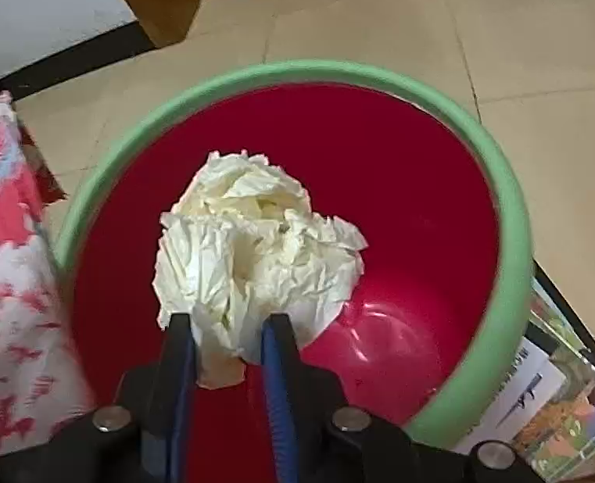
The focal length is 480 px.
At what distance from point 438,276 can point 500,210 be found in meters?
0.202

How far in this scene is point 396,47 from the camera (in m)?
1.053

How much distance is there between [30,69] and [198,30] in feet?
2.267

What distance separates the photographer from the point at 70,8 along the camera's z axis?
1.284 meters

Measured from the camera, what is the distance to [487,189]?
0.197 m

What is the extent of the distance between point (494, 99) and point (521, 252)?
83.3 centimetres

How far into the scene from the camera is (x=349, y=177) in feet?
1.061

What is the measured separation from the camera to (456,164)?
233mm

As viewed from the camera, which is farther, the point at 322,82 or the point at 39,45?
the point at 39,45

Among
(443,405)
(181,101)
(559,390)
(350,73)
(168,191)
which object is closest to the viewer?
(443,405)

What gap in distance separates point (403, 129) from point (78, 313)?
0.208 m

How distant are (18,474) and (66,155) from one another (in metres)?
1.409

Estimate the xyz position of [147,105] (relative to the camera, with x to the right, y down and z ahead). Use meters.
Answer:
(-0.420, -0.384, 1.272)

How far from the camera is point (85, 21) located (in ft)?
4.381

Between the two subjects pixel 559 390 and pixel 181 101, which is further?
pixel 559 390

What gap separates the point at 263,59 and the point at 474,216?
1.073 meters

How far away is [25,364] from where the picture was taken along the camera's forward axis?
194mm

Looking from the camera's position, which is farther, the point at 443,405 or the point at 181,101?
the point at 181,101

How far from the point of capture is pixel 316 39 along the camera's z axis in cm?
116.5

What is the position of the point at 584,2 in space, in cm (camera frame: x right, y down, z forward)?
(73.6, -55.9, 92.4)

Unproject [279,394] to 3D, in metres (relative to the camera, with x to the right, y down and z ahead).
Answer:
(-0.003, 0.030, 0.092)

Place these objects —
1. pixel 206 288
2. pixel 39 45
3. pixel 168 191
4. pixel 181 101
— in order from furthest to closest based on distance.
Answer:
1. pixel 39 45
2. pixel 168 191
3. pixel 181 101
4. pixel 206 288

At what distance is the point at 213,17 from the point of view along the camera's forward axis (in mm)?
1402
